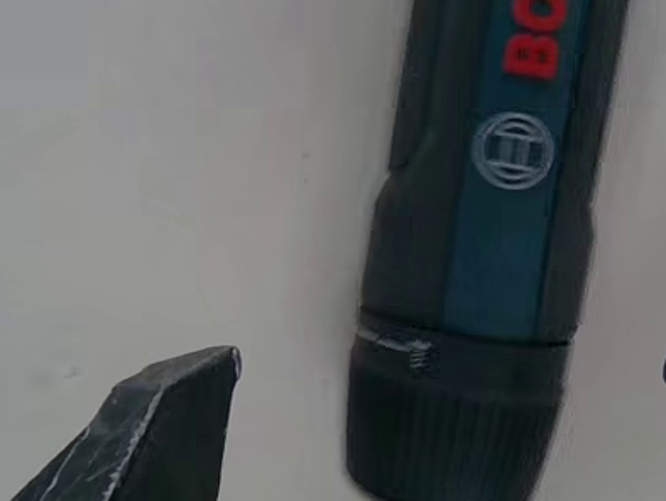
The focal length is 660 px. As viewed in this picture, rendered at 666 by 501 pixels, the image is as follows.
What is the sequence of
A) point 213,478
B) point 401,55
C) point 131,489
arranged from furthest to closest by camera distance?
1. point 401,55
2. point 213,478
3. point 131,489

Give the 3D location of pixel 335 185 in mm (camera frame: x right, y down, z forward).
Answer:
(1, -12, 129)

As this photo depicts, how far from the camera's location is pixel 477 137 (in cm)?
10.4

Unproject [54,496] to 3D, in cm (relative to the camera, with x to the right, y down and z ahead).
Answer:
(-2.7, 2.4, 6.5)

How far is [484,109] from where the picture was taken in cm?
10.3

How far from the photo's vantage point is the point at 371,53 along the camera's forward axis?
12.6 cm

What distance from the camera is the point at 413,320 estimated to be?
0.346 ft

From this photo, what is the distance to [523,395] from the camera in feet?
0.338

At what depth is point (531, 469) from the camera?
0.352 feet

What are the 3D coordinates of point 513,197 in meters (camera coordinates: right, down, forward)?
(0.028, -0.008, 0.102)

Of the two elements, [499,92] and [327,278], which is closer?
[499,92]

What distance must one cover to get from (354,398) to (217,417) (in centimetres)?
2.3

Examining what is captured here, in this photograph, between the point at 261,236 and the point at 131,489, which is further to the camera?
the point at 261,236

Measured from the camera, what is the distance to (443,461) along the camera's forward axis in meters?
0.104

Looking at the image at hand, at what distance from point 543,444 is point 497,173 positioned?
4.7cm

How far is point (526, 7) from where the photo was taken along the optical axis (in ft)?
0.332

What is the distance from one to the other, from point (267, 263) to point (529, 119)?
57 mm

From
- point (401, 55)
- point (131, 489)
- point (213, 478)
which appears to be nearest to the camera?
point (131, 489)

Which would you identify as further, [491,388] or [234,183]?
[234,183]

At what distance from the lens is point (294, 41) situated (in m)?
0.128

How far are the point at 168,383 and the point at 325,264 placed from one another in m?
0.054

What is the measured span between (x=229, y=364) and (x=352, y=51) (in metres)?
0.062

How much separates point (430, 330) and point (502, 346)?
0.47 inches
